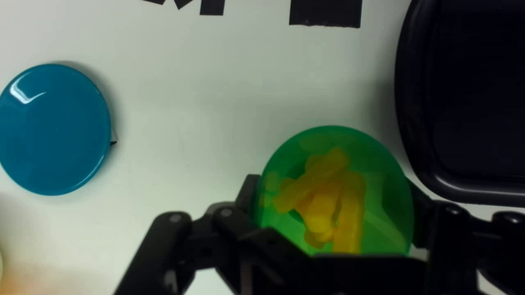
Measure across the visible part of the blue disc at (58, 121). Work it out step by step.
Actual size ~ 9.8 cm
Endpoints: (58, 64), (58, 195)
Apparent size = 195 - 64 = 131 px
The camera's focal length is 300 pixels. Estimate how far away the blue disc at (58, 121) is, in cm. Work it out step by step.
Depth = focal length * actual size / apparent size = 300 * 9.8 / 131 = 22.4 cm
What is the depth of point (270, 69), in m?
0.217
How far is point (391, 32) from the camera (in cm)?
20.8
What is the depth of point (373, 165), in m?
0.149
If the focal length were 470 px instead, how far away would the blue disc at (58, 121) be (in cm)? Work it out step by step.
Depth = focal length * actual size / apparent size = 470 * 9.8 / 131 = 35.2 cm
